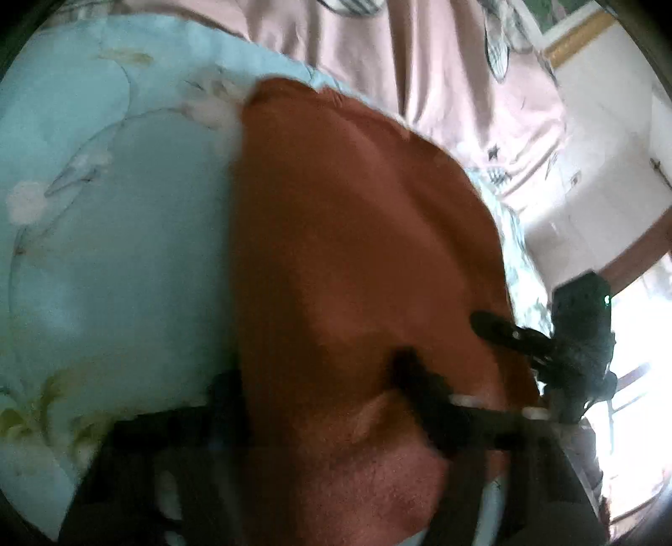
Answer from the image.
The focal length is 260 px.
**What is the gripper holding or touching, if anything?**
It appears to be touching or gripping a piece of cloth.

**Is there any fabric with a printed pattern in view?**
Yes, there is.

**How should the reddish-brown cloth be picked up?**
Pinch a fold of it firmly and lift slowly so that it doesn't slip or drag the sheet beneath it.

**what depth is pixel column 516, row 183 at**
0.548 m

